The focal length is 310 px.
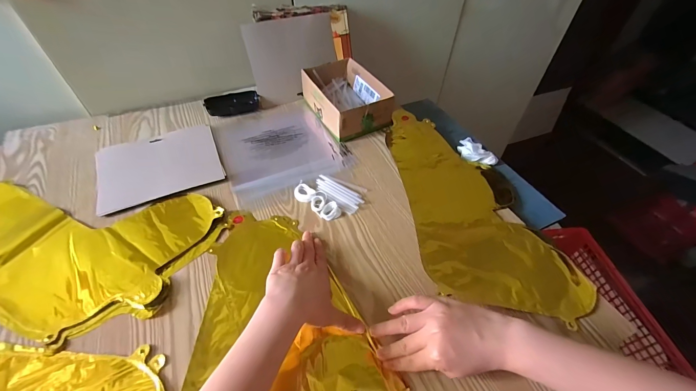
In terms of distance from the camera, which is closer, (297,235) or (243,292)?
(243,292)

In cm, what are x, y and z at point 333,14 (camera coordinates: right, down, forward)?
(-3.1, -40.4, 68.4)

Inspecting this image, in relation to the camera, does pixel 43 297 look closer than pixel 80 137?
Yes

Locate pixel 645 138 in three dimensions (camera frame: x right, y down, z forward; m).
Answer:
(2.057, -0.395, 2.125)

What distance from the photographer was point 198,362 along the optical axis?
34.8 centimetres

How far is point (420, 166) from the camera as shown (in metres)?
0.56

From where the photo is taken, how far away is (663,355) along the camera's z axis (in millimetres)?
658

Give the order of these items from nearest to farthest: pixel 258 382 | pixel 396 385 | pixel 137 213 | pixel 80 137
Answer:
pixel 258 382 < pixel 396 385 < pixel 137 213 < pixel 80 137

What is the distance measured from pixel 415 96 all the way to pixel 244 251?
32.27 inches

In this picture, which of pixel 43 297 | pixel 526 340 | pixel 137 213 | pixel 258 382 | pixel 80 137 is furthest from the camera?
pixel 80 137

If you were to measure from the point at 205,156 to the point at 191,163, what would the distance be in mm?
27

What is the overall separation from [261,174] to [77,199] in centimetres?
29.6

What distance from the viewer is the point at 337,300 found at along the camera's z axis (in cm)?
39.4

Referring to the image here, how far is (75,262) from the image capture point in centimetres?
42.4

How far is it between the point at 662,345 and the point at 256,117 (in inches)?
39.31

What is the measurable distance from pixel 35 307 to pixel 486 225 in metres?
0.62

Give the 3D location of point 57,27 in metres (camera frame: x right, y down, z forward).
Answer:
(-0.531, -0.306, 0.561)

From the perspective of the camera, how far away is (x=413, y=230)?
468 millimetres

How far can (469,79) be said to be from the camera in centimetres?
172.6

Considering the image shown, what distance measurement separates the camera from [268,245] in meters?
0.45

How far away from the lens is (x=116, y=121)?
65.5 cm

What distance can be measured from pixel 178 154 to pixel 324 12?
1.417 ft

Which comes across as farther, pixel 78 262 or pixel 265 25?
pixel 265 25
